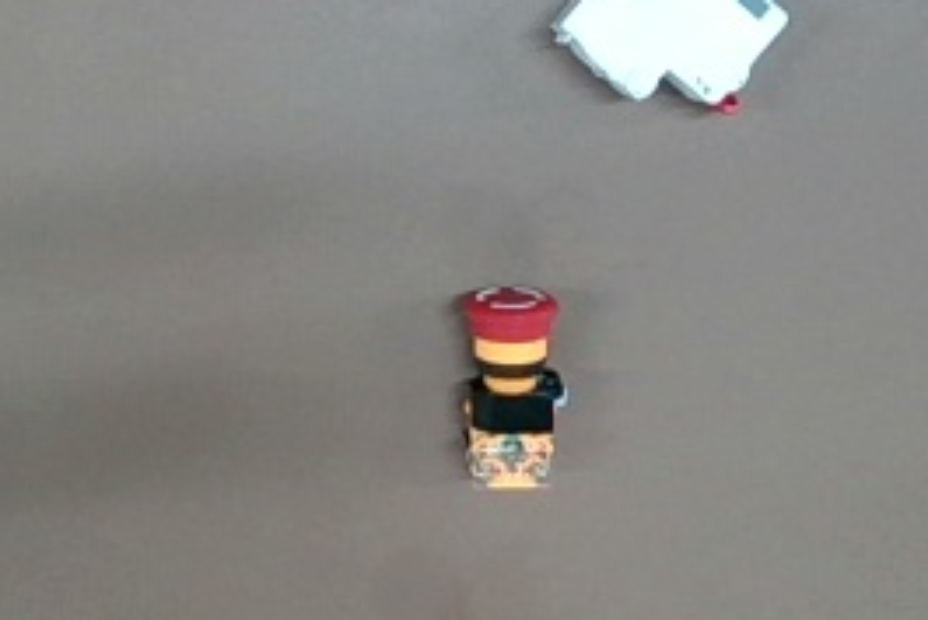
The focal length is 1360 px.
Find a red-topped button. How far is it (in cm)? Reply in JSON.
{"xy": [499, 313], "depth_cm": 53.8}
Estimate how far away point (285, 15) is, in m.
0.552
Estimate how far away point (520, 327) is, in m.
0.535
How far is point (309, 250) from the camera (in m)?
0.563
